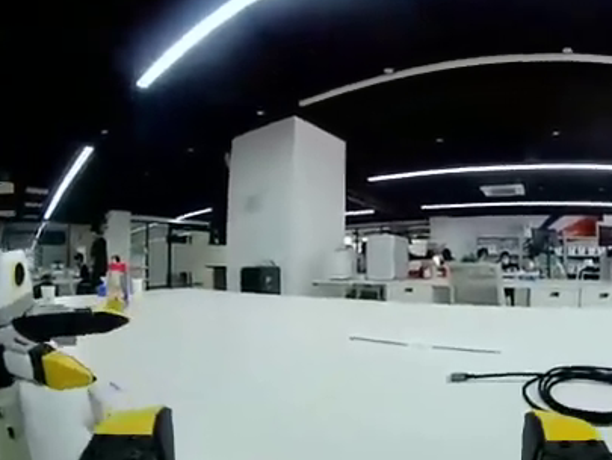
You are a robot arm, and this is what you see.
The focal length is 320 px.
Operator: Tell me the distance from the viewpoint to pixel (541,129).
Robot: around 321 centimeters
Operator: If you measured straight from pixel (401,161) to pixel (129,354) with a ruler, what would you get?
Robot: around 502 centimeters
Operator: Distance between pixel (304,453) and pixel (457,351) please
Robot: around 37 centimeters
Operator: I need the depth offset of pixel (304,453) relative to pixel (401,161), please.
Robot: around -474 centimeters
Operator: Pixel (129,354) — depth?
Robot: around 47 centimeters
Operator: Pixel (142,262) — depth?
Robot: around 585 centimeters
